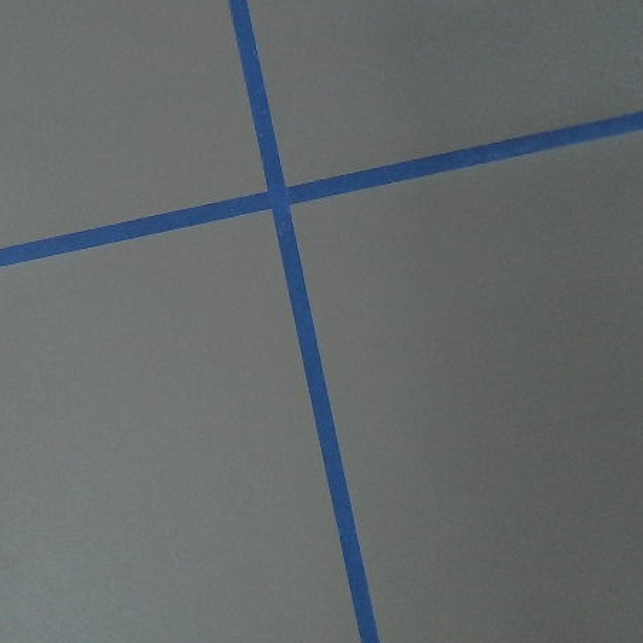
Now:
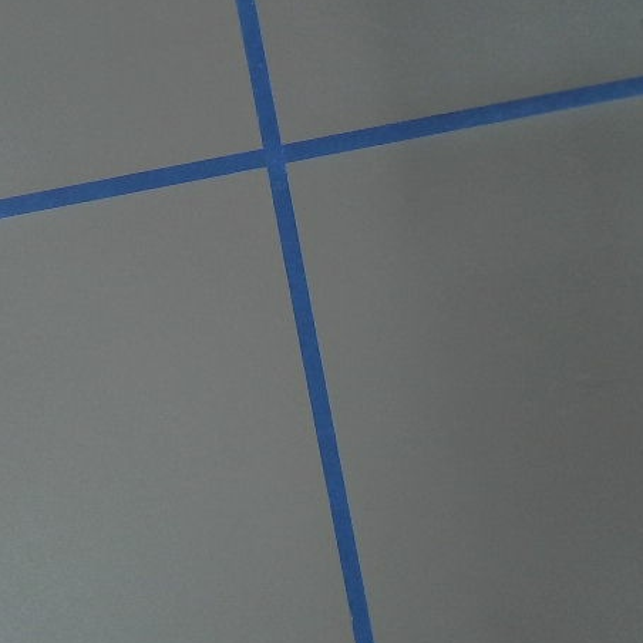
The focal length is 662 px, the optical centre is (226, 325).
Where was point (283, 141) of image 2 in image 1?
[287, 184]
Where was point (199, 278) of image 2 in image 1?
[208, 316]
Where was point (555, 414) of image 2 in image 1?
[559, 444]
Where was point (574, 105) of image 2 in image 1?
[570, 142]
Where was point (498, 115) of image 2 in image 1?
[496, 154]
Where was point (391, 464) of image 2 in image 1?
[399, 494]
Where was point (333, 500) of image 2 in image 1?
[342, 530]
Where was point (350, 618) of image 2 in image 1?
out of view
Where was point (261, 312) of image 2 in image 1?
[268, 348]
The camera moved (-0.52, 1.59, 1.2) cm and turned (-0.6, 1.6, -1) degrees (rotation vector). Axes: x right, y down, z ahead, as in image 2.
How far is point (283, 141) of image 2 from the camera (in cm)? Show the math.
Same point in image 1: (287, 184)
Lens distortion: small
Without the rotation = (287, 184) rotated by (0.6, -1.6, 1) degrees = (271, 178)
Parallax in y = 178 - 141 = 37 px
Pixels from centre = 178 - 325 = -147 px
Depth = (focal length * move down - pixels from centre * move ahead) / parallax = (662 * 1.59 - (-147) * 1.2) / 37 = (1052.58 - (-176.4)) / 37 = 1228.98 / 37 = 33.2 cm
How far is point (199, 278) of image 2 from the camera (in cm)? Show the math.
Same point in image 1: (208, 316)
Lens distortion: small
Without the rotation = (208, 316) rotated by (0.6, -1.6, 1) degrees = (190, 309)
Parallax in y = 309 - 278 = 31 px
Pixels from centre = 309 - 325 = -16 px
Depth = (focal length * move down - pixels from centre * move ahead) / parallax = (662 * 1.59 - (-16) * 1.2) / 31 = (1052.58 - (-19.2)) / 31 = 1071.78 / 31 = 34.6 cm
